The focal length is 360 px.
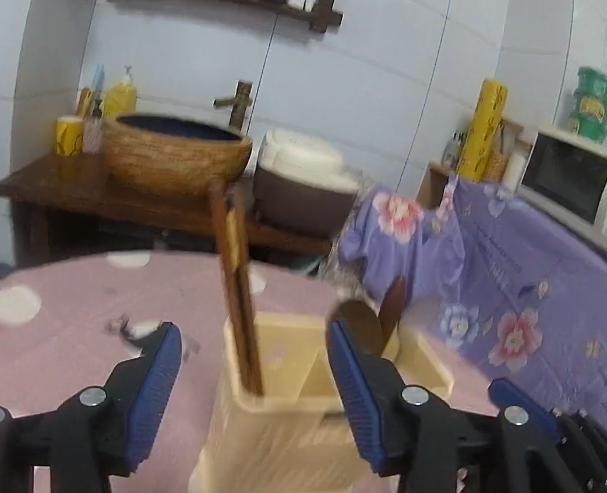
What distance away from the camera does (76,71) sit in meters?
0.839

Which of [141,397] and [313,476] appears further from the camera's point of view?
[313,476]

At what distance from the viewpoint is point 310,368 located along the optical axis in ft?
0.809

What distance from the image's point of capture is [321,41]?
102.5 cm

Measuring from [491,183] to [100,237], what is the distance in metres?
1.227

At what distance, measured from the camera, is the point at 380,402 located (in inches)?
3.30

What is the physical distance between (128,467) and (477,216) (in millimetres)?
1119

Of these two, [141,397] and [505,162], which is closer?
[141,397]

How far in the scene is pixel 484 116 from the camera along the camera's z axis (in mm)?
1031

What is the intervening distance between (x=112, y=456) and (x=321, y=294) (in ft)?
1.719

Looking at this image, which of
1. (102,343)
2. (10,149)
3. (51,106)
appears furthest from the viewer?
(51,106)

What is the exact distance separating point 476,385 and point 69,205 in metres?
0.832

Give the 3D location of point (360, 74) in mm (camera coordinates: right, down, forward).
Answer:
(206, -575, 1101)

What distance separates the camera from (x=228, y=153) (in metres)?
0.755

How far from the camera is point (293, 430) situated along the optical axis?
17.6 centimetres

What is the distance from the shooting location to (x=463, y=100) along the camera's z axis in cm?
121.6

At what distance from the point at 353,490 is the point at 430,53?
51.62 inches

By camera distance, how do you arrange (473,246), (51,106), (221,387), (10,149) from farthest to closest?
(473,246) → (51,106) → (10,149) → (221,387)

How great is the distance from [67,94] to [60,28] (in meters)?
0.233

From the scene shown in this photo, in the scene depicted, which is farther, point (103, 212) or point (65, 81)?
point (65, 81)

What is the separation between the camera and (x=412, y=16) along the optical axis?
1.033 meters

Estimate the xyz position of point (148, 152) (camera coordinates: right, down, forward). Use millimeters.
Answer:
(-316, -196, 669)

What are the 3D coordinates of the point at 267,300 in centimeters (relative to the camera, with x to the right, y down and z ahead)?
(-5.2, 7.9, 51.5)
